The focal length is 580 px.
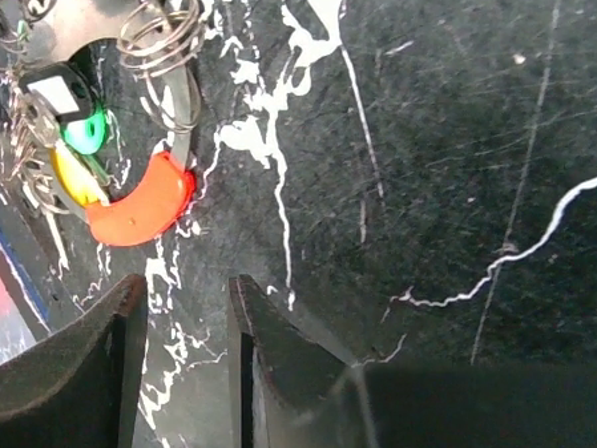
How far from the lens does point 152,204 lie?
185 mm

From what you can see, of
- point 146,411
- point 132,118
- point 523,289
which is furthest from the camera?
point 146,411

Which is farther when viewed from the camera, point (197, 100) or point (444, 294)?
point (197, 100)

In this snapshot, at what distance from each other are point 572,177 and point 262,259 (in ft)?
0.28

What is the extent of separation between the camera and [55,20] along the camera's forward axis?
193 mm

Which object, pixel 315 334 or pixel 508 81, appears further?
pixel 315 334

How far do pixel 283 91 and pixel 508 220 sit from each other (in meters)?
0.06

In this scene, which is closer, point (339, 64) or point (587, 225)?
point (587, 225)

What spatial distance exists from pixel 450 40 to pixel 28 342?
44.1cm

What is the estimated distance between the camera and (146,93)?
0.17m

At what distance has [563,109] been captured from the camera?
0.298 ft

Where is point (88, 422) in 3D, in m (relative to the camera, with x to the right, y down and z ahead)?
(-0.033, 0.031, 0.087)

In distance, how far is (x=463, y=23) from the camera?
97 mm

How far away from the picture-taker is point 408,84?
0.11 meters

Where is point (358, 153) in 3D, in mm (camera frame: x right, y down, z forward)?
(12, -15, 122)

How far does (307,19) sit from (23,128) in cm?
16.6

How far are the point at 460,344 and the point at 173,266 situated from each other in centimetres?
11.2

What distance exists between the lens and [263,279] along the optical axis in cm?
16.3

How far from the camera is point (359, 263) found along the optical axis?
13.3cm

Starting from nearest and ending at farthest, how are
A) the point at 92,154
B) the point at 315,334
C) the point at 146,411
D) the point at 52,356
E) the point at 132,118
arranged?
the point at 52,356 < the point at 315,334 < the point at 132,118 < the point at 92,154 < the point at 146,411

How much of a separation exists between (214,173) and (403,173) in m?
0.07

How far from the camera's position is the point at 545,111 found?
0.304ft

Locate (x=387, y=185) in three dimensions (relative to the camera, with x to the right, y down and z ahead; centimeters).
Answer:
(1.7, -0.8, 11.9)
